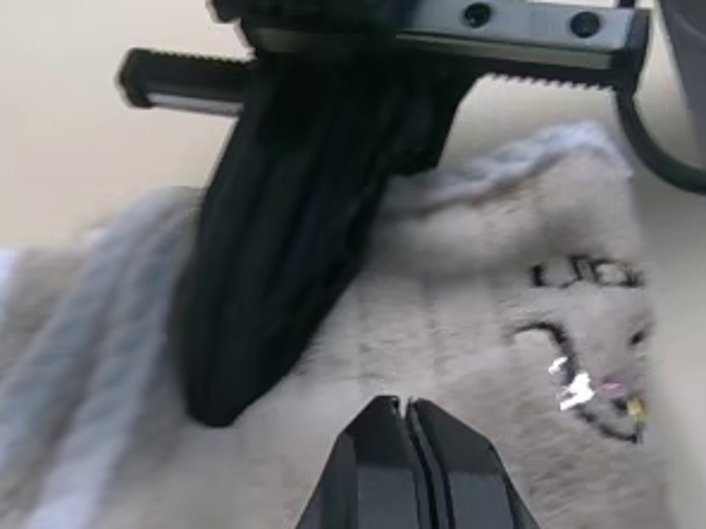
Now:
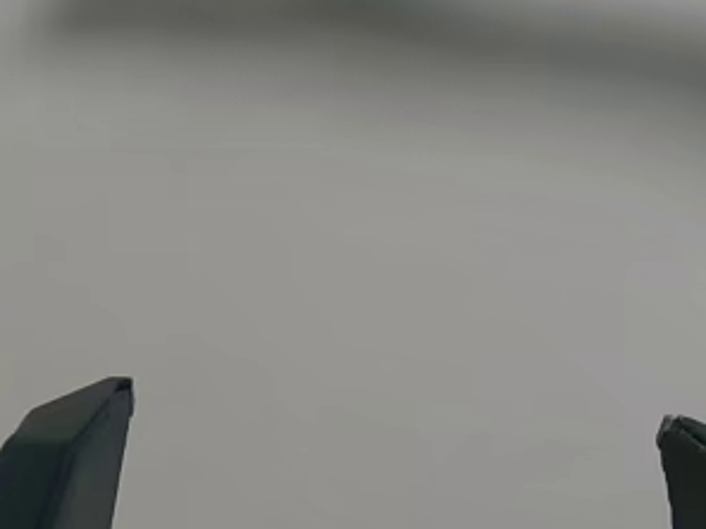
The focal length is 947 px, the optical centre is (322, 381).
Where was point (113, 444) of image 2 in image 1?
on the gripper
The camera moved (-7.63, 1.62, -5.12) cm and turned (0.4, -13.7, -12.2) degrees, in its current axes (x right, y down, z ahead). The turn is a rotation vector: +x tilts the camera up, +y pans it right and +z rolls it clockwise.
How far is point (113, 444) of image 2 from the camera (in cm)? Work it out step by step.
In image 1: it moves with the camera, so can't triangulate
Depth by eye ~ 11.9 cm
